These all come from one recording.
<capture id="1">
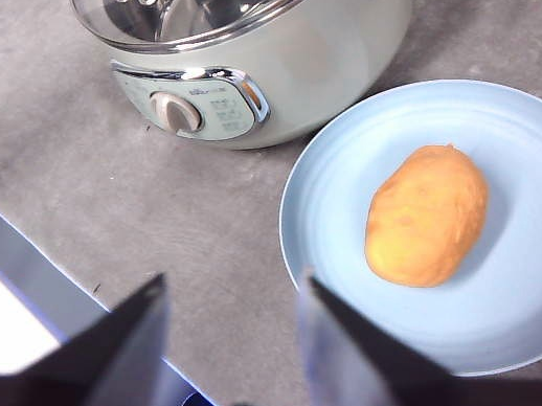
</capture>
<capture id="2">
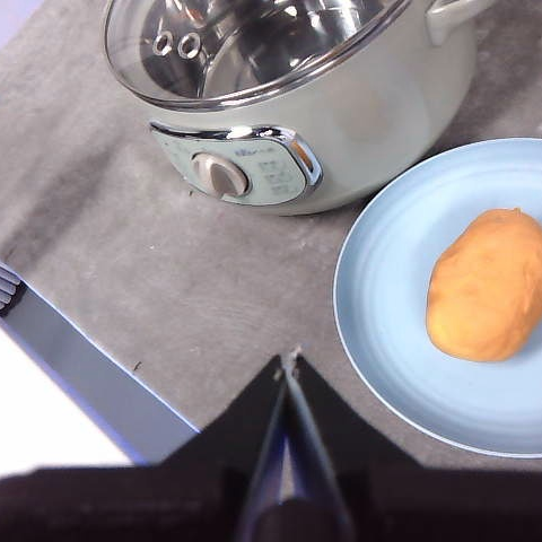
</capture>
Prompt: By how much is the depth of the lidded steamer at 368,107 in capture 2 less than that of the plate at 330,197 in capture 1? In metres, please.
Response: 0.049

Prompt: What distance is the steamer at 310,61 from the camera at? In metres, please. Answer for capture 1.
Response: 0.305

